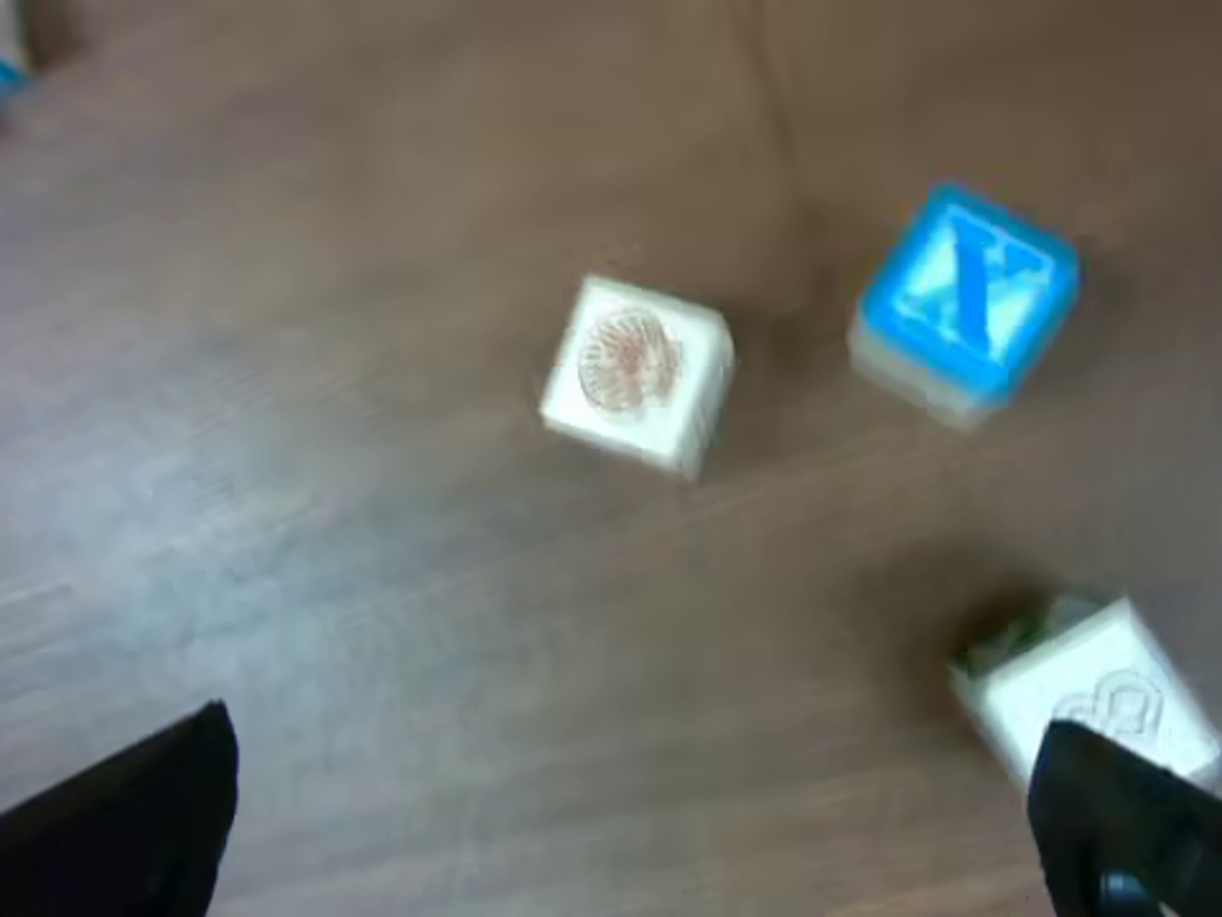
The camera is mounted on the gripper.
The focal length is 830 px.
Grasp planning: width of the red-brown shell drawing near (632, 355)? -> approx. 2.0 cm
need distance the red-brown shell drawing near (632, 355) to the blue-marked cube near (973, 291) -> approx. 6.4 cm
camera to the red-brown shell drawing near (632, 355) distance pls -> approx. 16.2 cm
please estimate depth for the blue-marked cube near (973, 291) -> approx. 15.0 cm
